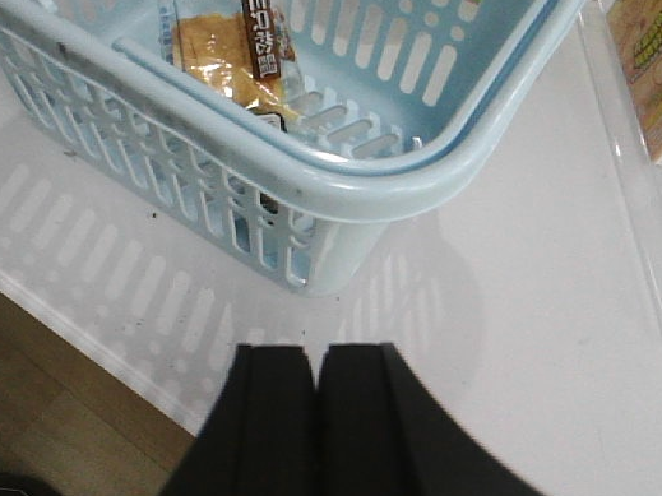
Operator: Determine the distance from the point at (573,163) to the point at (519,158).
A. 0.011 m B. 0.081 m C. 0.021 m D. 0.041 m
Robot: D
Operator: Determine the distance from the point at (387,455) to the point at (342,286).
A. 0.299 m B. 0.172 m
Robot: A
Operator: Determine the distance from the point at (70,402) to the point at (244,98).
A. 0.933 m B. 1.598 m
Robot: A
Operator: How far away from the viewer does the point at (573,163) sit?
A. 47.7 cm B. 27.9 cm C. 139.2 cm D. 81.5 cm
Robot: A
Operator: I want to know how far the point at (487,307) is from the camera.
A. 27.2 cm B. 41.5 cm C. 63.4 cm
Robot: B
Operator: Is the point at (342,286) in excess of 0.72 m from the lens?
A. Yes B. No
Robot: B
